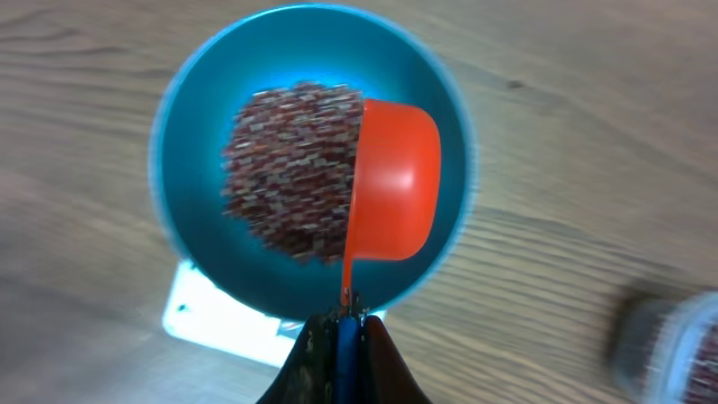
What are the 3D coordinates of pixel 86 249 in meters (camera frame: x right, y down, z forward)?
(-0.207, 0.038, 0.277)

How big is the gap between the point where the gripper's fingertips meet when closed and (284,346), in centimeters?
20.1

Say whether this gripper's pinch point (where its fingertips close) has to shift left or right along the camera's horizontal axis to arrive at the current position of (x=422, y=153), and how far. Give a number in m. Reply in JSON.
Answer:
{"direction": "right", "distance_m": 0.023}

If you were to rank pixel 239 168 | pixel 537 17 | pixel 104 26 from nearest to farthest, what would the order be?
pixel 239 168, pixel 104 26, pixel 537 17

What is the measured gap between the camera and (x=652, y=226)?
314mm

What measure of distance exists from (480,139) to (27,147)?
35.4 centimetres

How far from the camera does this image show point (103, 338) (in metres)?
0.279

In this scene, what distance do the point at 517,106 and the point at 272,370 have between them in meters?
0.296

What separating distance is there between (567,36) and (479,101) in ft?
0.316

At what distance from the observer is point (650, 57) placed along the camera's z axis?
0.313 metres

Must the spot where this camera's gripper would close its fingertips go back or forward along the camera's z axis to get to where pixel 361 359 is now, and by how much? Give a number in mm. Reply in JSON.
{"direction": "back", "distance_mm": 21}

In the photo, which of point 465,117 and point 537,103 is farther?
point 537,103

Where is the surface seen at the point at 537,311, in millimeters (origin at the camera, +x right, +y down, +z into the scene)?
(154, 94, 307)

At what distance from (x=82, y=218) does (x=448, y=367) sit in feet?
1.029

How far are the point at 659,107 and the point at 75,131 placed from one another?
1.578 ft

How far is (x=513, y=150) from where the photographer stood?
0.996 feet

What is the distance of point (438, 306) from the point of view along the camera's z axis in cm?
30.0

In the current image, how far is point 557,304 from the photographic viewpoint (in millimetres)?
308

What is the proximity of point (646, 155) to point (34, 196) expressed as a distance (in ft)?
1.641

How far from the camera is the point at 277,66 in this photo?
22.7 centimetres

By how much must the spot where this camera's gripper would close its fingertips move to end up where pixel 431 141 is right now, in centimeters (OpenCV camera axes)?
(2.7, -5.6, 3.6)

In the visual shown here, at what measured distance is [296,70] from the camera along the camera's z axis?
9.21 inches

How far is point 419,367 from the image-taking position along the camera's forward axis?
0.980 feet

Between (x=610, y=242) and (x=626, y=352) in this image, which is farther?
(x=610, y=242)

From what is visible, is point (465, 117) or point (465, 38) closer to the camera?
point (465, 117)

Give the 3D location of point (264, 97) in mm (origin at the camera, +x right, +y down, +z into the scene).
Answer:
(-60, -67, 237)

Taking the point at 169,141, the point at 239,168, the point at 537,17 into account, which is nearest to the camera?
the point at 169,141
